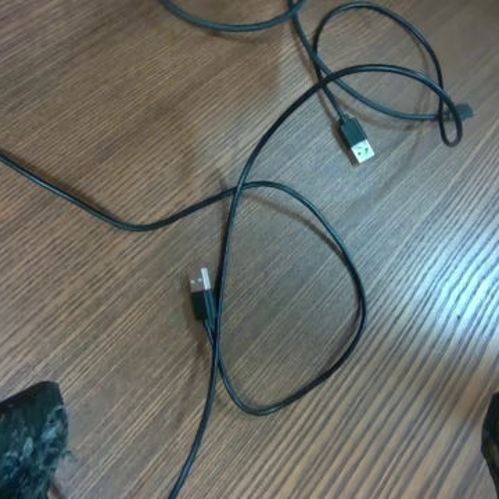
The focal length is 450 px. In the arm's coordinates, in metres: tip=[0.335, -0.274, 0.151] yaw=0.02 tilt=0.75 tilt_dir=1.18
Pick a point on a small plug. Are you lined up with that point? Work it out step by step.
Small plug: pixel (352, 132)
Spot straight below the gripper: (171, 373)
Error right in the picture ≈ 0.114 m
Error up in the picture ≈ 0.163 m
Picture right, in the arm's axes = (cos(yaw), sin(yaw)) = (cos(0.02), sin(0.02)) = (1.000, 0.020)
Picture up, in the arm's axes = (-sin(yaw), cos(yaw)) = (-0.020, 1.000)
Move = error right × picture right + error up × picture up = 0.114 × (1.000, 0.020) + 0.163 × (-0.020, 1.000) = (0.111, 0.165) m
Target = tip + move = (0.335, -0.274) + (0.111, 0.165) = (0.446, -0.109) m
Distance to move = √(0.111² + 0.165²) = 0.199 m
Lined up (within 0.02 m)? 0.199 ≥ 0.02, so no
